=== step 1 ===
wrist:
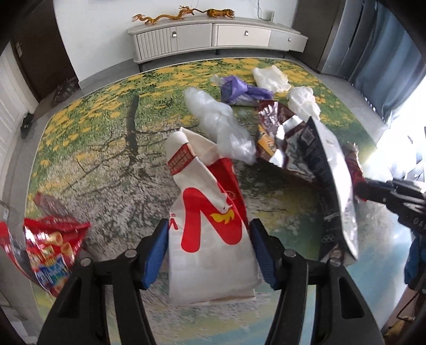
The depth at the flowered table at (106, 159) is 153mm.
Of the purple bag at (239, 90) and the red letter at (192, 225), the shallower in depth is the red letter.
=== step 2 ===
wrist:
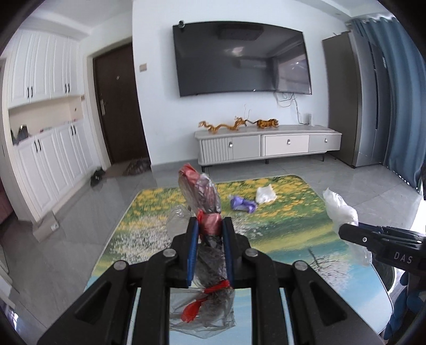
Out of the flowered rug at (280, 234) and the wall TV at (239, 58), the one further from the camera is the wall TV.
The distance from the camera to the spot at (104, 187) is 1716mm.
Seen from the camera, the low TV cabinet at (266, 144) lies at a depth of 1562mm.
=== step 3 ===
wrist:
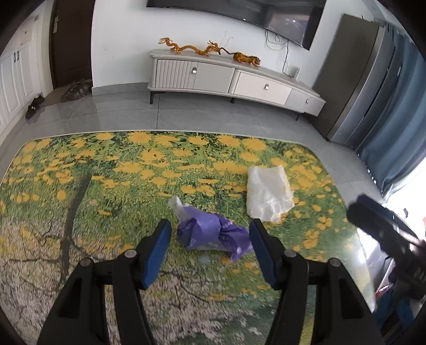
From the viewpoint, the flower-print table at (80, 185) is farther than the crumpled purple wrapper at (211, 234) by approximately 27mm.
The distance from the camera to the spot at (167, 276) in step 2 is 63mm.
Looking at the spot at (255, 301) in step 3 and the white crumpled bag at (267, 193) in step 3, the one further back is the white crumpled bag at (267, 193) in step 3.
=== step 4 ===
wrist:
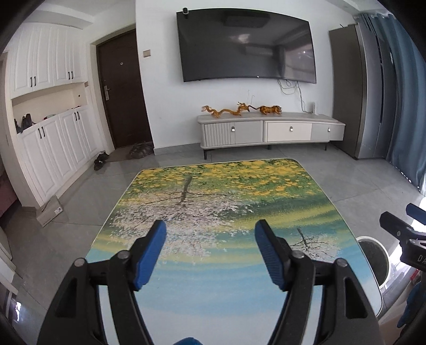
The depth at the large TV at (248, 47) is 1265mm.
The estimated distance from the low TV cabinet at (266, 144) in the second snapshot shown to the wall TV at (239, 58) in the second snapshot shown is 979mm.
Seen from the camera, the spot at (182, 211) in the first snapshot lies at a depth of 112mm.
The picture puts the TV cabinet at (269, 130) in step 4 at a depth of 1528mm.
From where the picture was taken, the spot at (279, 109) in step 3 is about 1626mm away.
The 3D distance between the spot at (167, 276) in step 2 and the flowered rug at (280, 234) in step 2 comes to 320mm.
